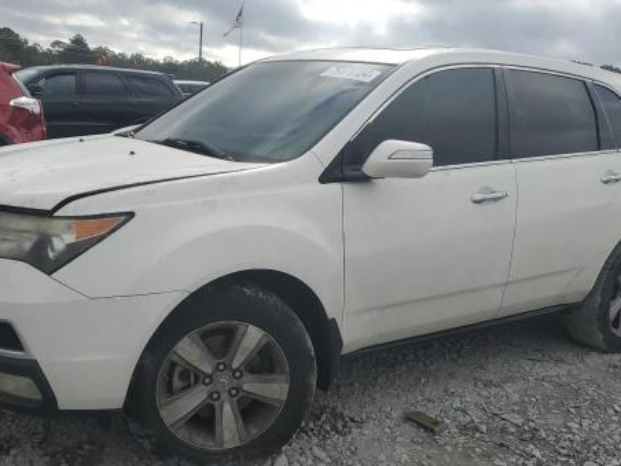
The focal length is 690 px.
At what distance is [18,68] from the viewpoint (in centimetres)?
773

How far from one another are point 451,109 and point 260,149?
1.03 meters

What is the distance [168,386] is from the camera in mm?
2513

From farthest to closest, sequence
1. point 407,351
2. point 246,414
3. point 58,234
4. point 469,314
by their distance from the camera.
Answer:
point 407,351, point 469,314, point 246,414, point 58,234

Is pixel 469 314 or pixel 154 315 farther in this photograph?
pixel 469 314

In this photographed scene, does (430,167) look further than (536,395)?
No

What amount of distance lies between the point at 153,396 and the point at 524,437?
5.85 feet

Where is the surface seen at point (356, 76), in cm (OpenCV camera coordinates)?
(21, -73, 322)

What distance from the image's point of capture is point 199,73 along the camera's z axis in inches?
1252

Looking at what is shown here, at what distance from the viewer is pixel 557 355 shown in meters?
4.29

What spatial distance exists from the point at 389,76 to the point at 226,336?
141 cm

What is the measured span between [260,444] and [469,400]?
4.30 feet

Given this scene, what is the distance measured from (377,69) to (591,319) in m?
2.14

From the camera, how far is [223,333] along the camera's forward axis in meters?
2.60

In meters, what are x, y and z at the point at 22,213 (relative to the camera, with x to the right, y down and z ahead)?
(-1.00, -0.07, 2.33)

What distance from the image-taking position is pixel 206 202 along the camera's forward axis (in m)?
2.49

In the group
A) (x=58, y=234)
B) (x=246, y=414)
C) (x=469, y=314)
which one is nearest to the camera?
(x=58, y=234)

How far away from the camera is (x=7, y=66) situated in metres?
7.19

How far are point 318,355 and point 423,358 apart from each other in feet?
4.26

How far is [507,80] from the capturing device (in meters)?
3.66

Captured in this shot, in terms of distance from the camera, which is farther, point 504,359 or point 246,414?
point 504,359

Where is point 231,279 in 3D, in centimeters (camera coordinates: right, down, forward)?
(-30, 18, 256)

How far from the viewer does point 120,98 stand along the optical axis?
11117mm
